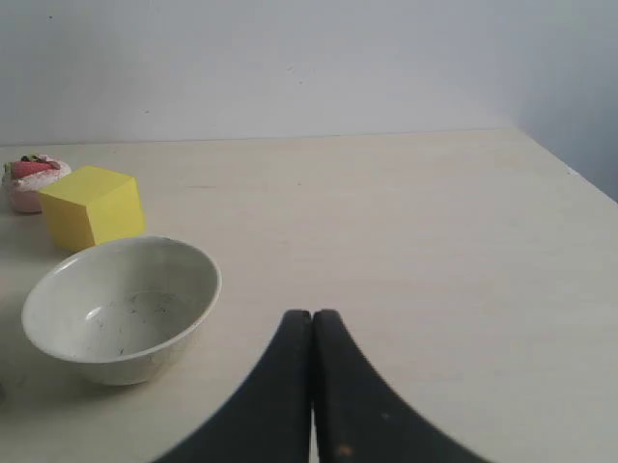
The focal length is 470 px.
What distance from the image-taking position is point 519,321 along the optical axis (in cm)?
38.5

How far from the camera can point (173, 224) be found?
1.613 ft

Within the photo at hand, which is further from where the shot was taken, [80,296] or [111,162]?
[111,162]

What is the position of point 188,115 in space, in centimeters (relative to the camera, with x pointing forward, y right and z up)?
(65.4, -16.2, 13.4)

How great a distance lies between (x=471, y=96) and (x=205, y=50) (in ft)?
1.238

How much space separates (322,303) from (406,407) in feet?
1.071

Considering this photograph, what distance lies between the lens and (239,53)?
615 mm

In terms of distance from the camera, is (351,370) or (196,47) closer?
(351,370)

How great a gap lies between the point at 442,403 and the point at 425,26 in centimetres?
48.4

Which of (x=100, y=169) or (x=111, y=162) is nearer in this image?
(x=100, y=169)

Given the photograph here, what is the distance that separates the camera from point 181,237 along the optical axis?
0.473m

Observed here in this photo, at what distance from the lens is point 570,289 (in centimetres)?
42.0

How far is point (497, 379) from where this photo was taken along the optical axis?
1.103 feet

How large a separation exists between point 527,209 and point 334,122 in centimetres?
28.6

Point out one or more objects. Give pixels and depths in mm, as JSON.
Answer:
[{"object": "white bowl", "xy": [121, 309], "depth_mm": 367}]

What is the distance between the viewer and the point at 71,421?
30.2 centimetres

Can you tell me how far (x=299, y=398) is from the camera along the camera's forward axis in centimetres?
7.7

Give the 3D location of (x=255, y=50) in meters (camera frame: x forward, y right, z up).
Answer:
(0.616, -0.067, 0.209)
